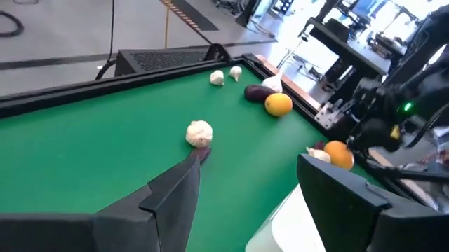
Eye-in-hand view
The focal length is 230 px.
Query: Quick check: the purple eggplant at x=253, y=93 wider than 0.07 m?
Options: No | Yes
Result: No
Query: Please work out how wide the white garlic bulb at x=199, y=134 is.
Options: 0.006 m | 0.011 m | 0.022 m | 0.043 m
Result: 0.043 m
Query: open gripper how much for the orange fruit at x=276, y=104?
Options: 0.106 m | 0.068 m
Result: 0.068 m
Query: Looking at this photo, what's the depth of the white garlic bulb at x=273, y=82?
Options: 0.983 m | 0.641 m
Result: 0.641 m
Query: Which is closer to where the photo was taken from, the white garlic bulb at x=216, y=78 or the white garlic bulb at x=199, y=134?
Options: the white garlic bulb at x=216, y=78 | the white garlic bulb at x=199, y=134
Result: the white garlic bulb at x=199, y=134
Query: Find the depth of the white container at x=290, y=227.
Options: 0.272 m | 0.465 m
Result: 0.272 m
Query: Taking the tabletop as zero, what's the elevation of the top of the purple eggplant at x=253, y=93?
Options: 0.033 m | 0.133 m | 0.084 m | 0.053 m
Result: 0.033 m
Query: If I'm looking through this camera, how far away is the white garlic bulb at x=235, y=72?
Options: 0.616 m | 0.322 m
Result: 0.616 m
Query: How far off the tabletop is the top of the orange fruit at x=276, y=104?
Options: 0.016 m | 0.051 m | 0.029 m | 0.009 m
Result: 0.051 m
